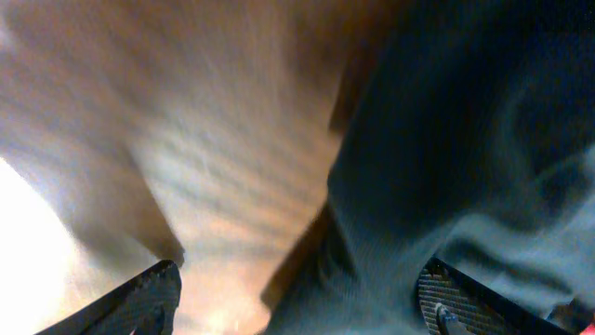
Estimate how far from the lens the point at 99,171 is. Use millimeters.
about 68 mm

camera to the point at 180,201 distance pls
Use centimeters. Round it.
about 8 cm

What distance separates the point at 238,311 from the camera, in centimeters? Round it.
about 13 cm

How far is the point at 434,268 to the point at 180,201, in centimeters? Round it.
about 7 cm

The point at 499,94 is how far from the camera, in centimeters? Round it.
about 8 cm

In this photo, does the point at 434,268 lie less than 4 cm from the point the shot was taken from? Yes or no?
no

